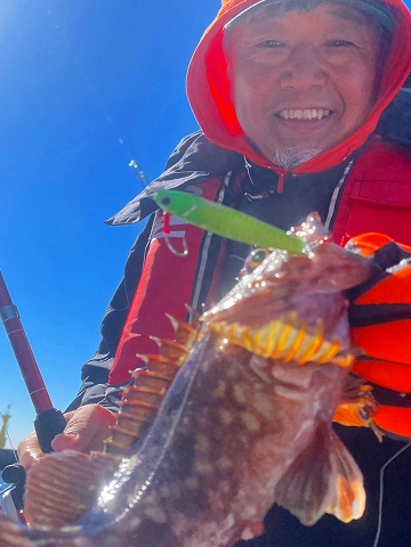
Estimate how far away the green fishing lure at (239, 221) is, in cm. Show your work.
Opposite edges: (154, 196), (304, 251)
Actual size: about 5.9 cm
Size in pixels = sqrt((304 - 154)^2 + (251 - 196)^2) = 160 px
Focal length: about 570 px
Depth = focal length * actual size / size in pixels = 570 * 5.9 / 160 = 21.0 cm
